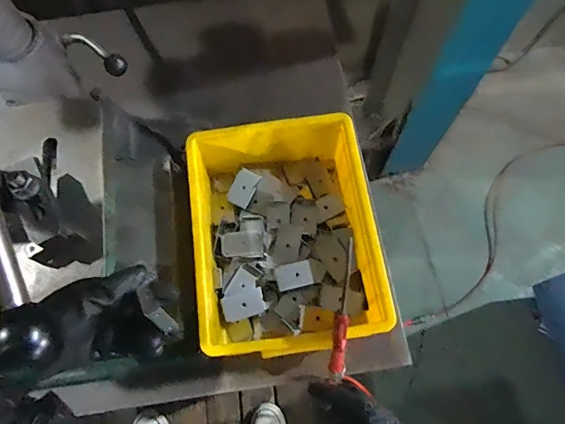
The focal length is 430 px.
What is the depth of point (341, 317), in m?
0.521
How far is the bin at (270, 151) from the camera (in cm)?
68.7
